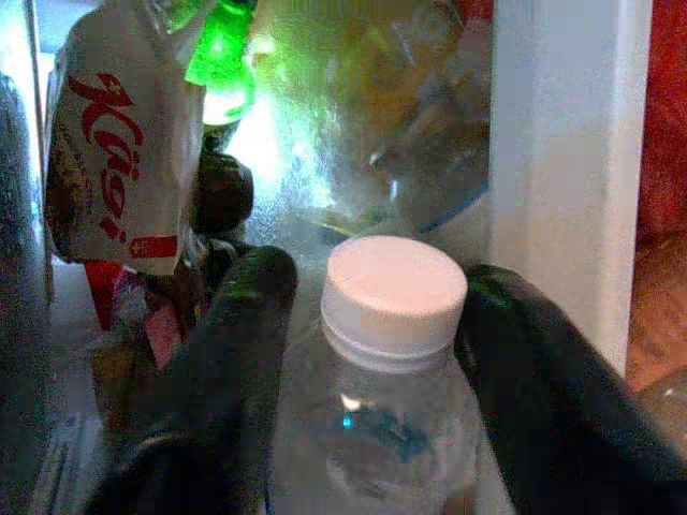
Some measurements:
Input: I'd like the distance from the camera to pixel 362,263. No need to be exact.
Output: 9 centimetres.
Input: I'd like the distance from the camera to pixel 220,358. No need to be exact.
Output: 7 centimetres.
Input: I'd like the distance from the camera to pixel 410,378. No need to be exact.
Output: 9 centimetres.
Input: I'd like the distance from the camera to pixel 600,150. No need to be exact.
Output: 9 centimetres.
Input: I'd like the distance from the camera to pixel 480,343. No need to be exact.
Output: 8 centimetres.
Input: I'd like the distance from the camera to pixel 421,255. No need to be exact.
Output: 10 centimetres.
